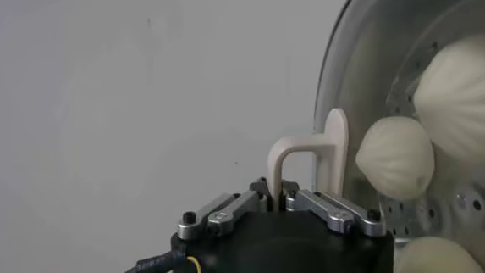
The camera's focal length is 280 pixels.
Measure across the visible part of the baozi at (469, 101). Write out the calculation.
Real size ≈ 7.3 cm
Opposite edges: (469, 37), (469, 163)
Size in the image = 163 − 37 = 126 px
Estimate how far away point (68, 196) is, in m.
0.483
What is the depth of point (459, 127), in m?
0.157
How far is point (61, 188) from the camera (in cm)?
48.0
